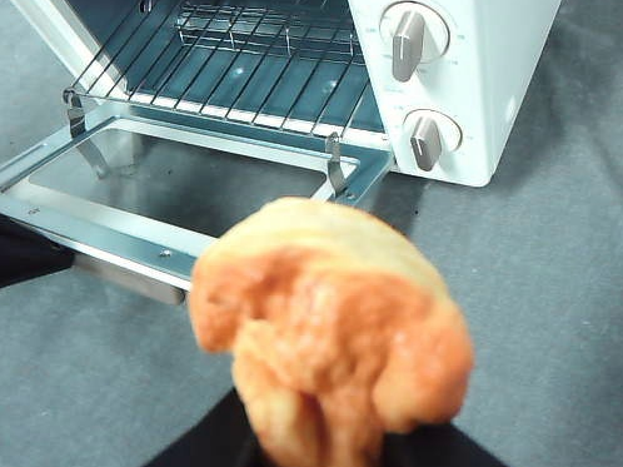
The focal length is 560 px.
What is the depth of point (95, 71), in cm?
47.9
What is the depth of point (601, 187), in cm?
37.5
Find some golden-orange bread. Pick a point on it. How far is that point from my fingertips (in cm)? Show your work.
Where the fingertips would meet: pixel (324, 359), depth ≈ 12.3 cm
Golden-orange bread: pixel (342, 326), depth ≈ 7.8 cm
Ahead = object depth - fingertip depth = 7.8 - 12.3 = -4.5 cm
Right of the fingertips ≈ 0.2 cm
Down from the fingertips ≈ -1.5 cm
Total distance = sqrt(ahead^2 + right^2 + down^2) = sqrt((-4.5)^2 + 0.2^2 + (-1.5)^2) = 4.7 cm
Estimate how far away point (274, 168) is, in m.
0.467
